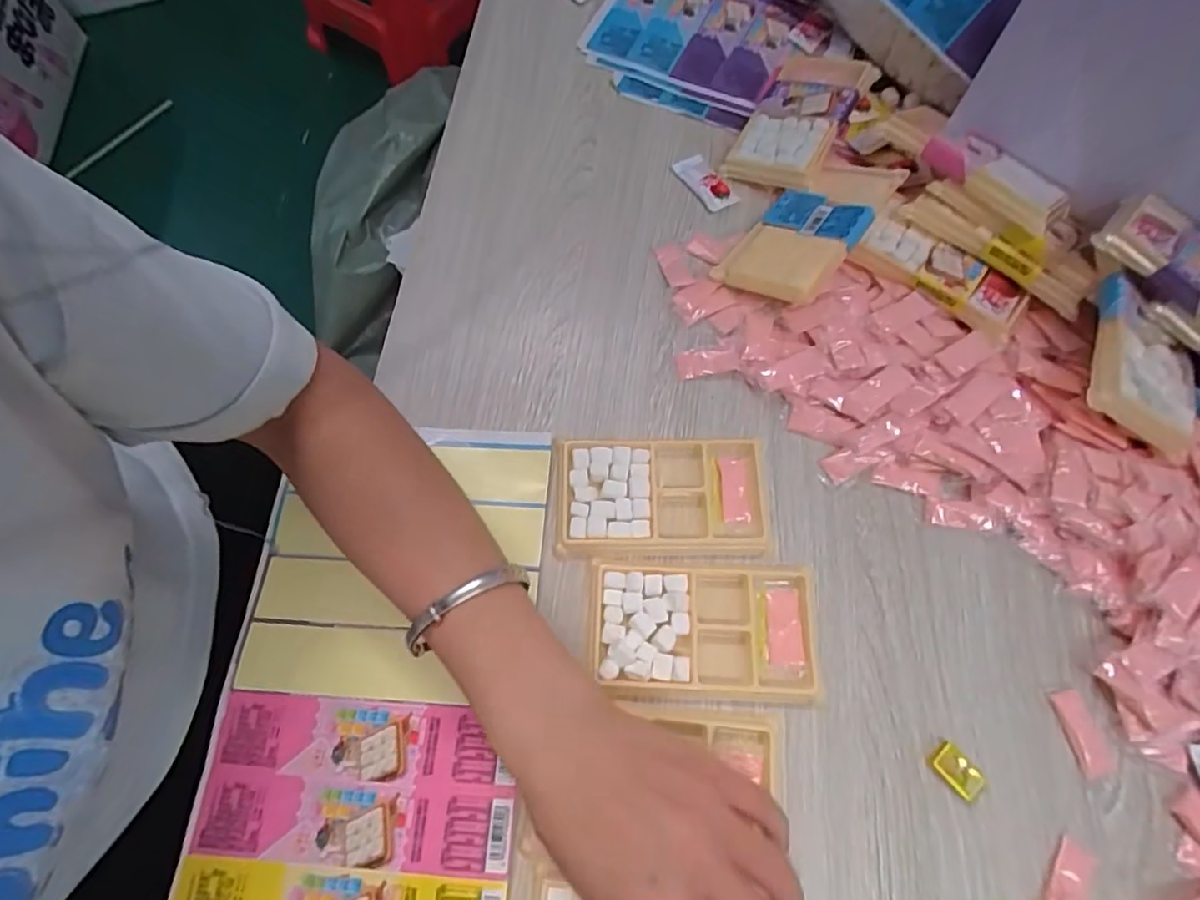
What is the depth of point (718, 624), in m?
0.351
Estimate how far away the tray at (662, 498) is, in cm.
38.9
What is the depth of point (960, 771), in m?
0.326
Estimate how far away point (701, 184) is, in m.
0.477
